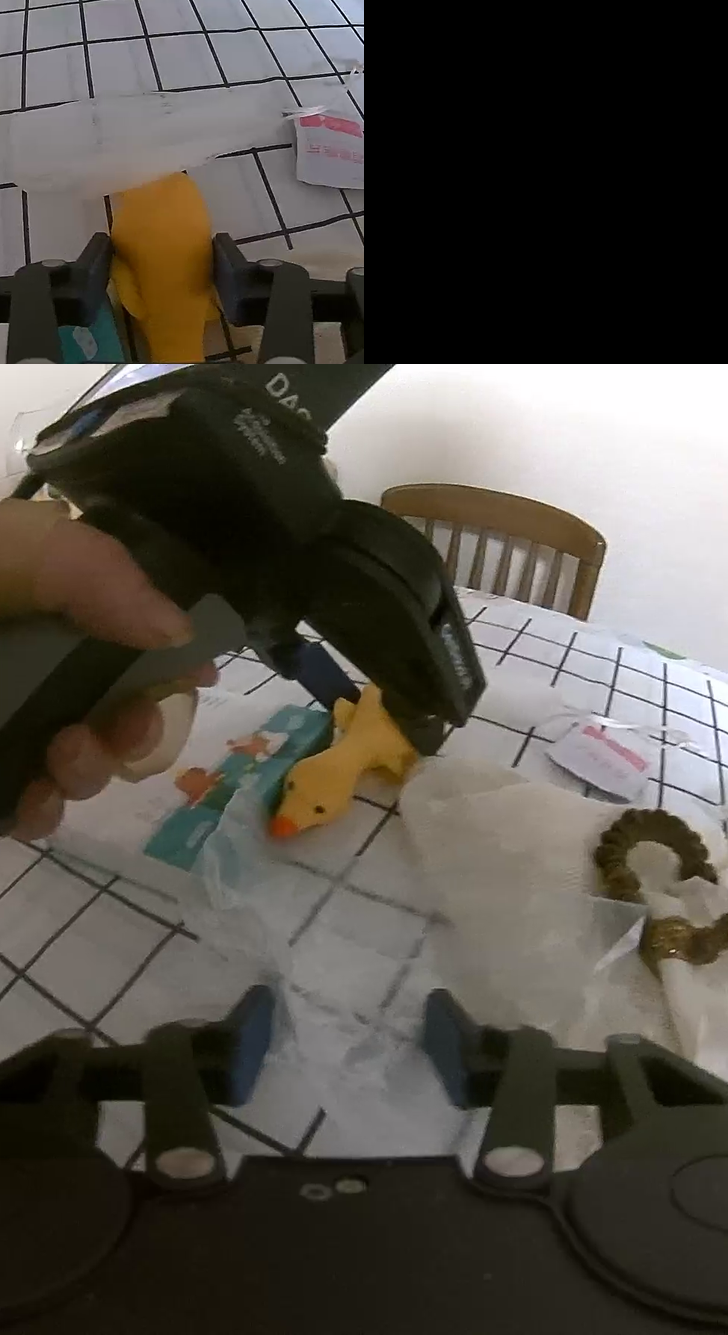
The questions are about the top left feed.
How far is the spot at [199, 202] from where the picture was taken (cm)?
15.3 centimeters
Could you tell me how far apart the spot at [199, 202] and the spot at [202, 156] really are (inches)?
2.5 inches
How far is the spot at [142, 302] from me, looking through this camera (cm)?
14.1 centimeters
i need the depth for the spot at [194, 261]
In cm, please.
13.8 centimeters
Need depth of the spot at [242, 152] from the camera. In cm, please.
21.7 centimeters
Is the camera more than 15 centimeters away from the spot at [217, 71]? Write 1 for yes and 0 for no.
1
